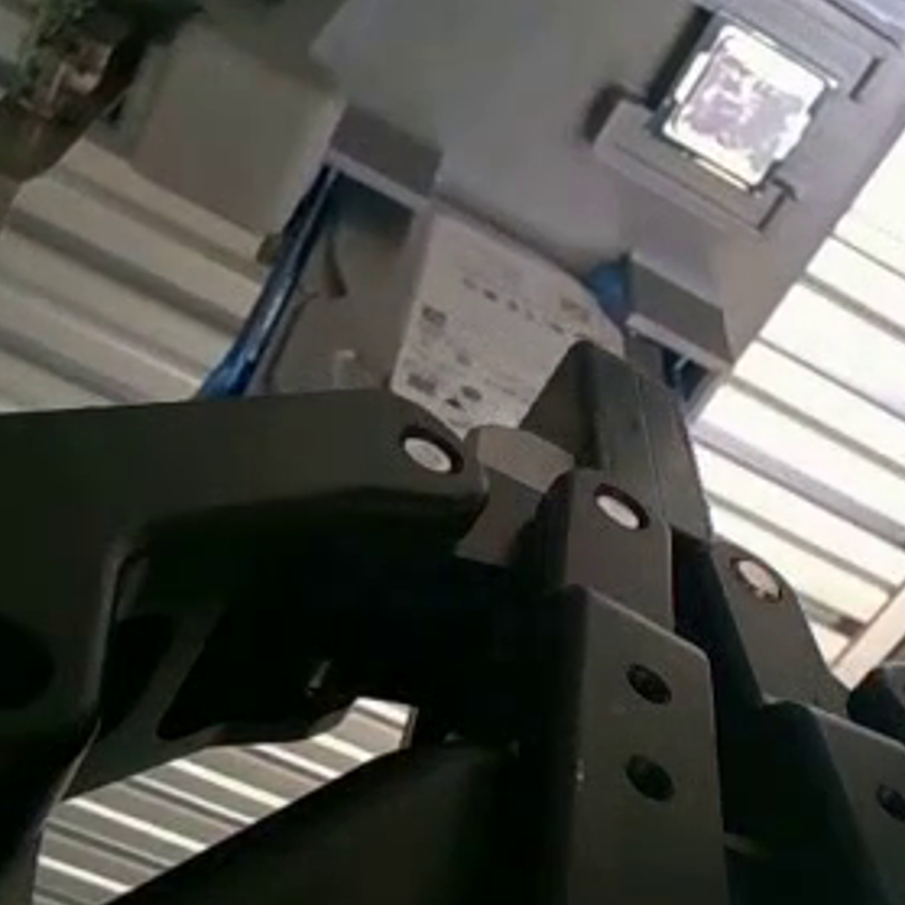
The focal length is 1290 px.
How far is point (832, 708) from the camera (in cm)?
10.8
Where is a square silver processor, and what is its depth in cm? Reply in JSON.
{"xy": [744, 98], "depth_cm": 33.3}
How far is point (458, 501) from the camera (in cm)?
10.8
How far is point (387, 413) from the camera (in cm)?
11.4
